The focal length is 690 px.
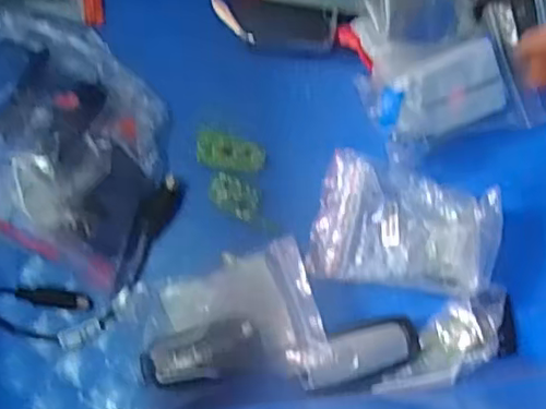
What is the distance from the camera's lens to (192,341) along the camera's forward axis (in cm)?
41.2

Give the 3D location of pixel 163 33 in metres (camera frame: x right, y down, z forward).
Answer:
(-0.064, -0.102, 0.441)

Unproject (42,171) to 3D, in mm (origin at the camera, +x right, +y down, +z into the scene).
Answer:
(-122, -16, 393)

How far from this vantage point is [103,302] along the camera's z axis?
413 millimetres

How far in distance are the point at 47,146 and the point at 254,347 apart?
0.525 ft

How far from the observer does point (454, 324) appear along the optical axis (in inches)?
16.10

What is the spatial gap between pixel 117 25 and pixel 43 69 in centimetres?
5.1

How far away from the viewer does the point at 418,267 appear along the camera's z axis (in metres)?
0.409

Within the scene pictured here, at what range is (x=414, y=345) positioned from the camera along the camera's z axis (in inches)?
16.36

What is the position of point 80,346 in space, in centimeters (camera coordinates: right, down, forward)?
(-11.1, 8.3, 41.3)

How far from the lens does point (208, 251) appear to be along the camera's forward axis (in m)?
0.427

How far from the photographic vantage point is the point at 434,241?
0.407 metres

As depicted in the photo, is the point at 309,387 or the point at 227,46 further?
the point at 227,46

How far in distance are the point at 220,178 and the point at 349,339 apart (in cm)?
12.5

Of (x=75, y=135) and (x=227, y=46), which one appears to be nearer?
(x=75, y=135)

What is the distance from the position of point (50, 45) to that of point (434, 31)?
22.4 cm

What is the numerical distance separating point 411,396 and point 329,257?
0.317 ft

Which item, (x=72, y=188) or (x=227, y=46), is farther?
(x=227, y=46)

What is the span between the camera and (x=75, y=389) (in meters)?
0.406

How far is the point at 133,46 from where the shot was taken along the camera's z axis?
0.440 metres

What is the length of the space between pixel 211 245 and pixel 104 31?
143mm
